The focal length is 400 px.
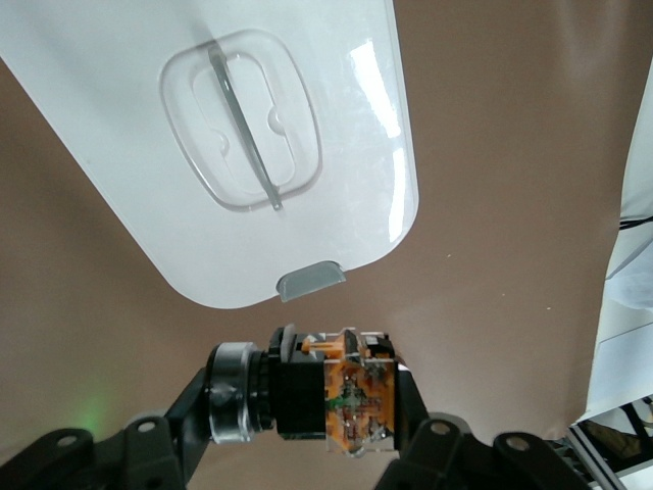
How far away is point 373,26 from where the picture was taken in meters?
0.259

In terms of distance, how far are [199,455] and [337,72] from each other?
9.56 inches

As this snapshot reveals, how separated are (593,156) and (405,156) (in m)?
0.399

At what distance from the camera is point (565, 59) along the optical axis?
0.463 meters

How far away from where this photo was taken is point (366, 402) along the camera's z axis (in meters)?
0.128

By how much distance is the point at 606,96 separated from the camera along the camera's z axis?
1.655ft

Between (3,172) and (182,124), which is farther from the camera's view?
(3,172)

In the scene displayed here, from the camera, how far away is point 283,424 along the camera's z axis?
0.426 ft

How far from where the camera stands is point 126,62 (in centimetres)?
24.3

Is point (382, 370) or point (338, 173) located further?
point (338, 173)

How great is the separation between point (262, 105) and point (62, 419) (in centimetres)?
66.3

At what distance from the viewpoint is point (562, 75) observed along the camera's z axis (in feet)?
1.555

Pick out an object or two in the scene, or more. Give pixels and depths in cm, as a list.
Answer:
- orange switch (372, 399): 12.8 cm

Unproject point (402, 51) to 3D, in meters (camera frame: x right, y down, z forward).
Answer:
(0.078, -0.211, 0.420)

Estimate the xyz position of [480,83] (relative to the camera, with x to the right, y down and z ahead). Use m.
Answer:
(0.175, -0.194, 0.458)

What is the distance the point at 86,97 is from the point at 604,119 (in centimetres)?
59.7

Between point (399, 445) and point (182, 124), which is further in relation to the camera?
point (182, 124)

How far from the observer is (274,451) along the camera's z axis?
0.825m
